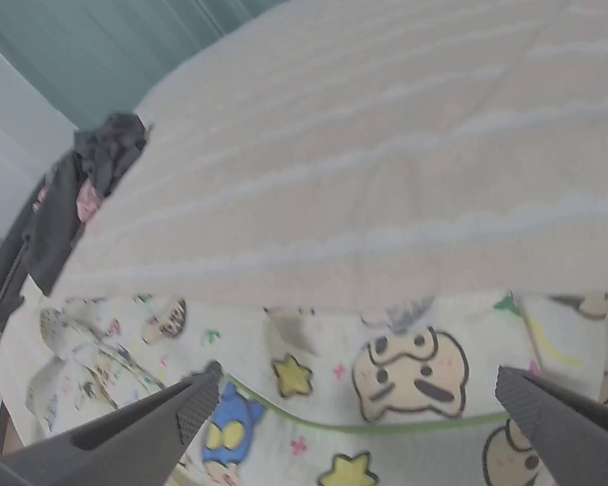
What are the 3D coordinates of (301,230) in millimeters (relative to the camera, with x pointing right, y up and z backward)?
(-2, 9, -215)

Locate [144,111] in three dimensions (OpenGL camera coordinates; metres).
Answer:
(-0.623, 0.489, -1.026)

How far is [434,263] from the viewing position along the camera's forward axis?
147 mm

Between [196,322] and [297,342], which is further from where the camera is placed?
[196,322]

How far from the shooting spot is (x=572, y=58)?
0.151 meters

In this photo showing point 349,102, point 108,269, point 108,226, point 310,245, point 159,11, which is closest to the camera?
point 310,245

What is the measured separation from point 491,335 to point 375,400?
0.052m

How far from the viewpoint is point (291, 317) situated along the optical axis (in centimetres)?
17.4

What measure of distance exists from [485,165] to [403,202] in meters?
0.057

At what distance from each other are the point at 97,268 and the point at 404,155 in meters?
0.473

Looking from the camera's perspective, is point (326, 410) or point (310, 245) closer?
point (326, 410)

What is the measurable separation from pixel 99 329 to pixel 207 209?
192 mm

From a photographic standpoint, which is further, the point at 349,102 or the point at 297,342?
the point at 349,102

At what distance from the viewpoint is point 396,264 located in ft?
0.525

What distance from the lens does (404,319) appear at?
0.122m

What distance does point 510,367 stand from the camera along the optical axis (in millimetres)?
76

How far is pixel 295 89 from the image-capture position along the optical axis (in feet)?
1.178

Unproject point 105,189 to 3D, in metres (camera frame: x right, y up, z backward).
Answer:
(-0.457, 0.116, -0.619)

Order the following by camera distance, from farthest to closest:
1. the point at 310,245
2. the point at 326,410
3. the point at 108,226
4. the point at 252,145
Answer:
the point at 108,226
the point at 252,145
the point at 310,245
the point at 326,410

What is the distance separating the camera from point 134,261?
348mm

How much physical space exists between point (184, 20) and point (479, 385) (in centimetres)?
189.5

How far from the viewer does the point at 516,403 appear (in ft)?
0.226

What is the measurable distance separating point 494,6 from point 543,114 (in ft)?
0.734
